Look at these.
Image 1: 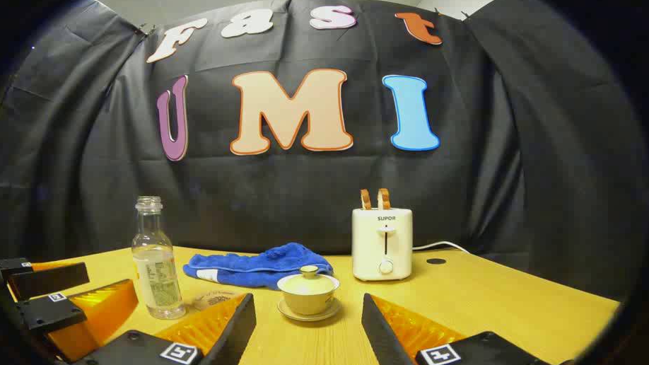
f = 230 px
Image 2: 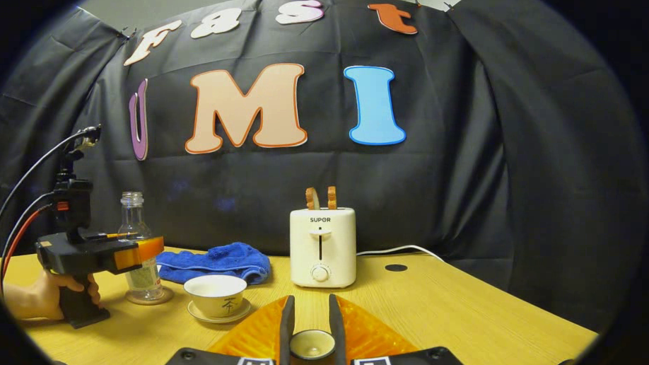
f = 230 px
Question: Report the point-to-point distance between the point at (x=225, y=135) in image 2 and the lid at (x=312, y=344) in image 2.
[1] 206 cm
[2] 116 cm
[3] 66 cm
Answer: 3

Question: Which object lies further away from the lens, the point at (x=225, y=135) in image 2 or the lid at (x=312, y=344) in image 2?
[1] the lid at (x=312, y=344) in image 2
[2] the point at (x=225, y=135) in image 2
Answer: 2

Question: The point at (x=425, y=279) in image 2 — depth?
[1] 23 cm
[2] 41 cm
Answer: 2

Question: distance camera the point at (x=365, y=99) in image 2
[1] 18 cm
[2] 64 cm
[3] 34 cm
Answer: 2

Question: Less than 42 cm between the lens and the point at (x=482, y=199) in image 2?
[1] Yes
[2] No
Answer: 2

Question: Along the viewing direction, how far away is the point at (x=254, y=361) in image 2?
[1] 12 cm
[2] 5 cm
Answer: 2

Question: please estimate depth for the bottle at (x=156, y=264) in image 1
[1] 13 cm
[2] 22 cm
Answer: 2

